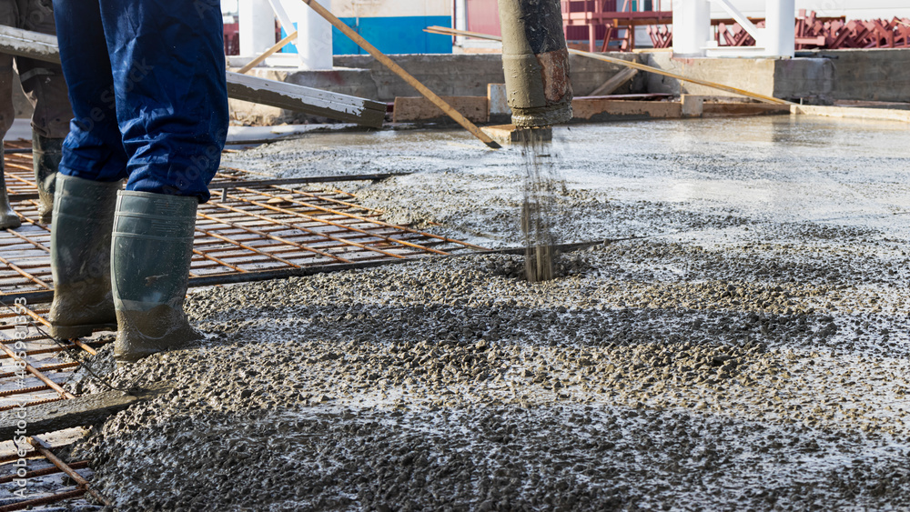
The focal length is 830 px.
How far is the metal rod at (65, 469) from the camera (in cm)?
157.1
